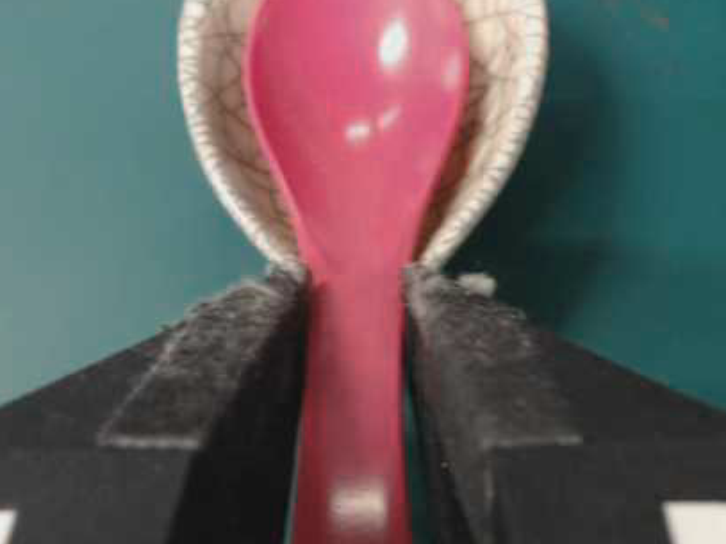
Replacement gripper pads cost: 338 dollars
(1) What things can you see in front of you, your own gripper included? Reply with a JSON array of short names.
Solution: ["spoon", "bowl", "gripper fingers", "green surface"]
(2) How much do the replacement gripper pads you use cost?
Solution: 338 dollars
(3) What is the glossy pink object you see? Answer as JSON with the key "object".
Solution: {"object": "spoon"}
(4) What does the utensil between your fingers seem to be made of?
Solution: It seems to be made of shiny plastic.
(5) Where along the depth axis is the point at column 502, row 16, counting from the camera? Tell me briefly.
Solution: The depth is 20.2 centimeters.
